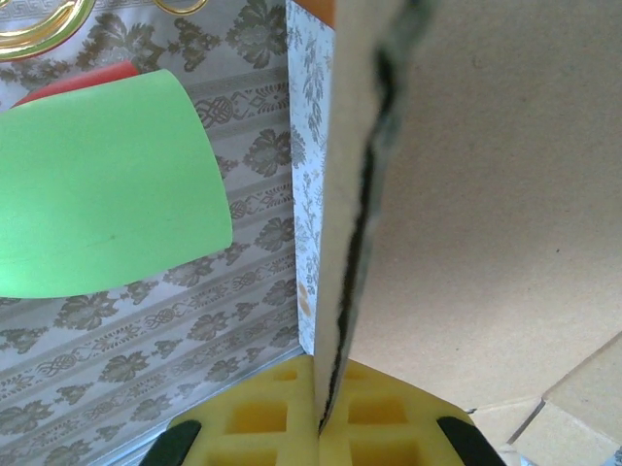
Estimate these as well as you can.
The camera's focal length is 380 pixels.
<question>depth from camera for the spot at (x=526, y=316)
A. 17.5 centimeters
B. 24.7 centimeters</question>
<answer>A</answer>
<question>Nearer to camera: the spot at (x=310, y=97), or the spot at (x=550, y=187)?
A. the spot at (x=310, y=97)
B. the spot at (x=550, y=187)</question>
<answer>B</answer>
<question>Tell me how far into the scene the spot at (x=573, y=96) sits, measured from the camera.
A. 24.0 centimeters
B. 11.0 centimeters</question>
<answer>B</answer>
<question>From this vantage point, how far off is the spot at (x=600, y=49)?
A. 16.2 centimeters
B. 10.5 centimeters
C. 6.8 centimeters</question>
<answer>B</answer>
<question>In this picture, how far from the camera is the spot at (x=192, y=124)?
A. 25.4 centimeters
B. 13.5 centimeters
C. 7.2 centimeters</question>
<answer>B</answer>
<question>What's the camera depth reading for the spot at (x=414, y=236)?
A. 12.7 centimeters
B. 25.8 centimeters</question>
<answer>A</answer>
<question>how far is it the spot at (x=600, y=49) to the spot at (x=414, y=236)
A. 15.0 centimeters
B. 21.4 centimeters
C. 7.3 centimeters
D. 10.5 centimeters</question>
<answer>C</answer>
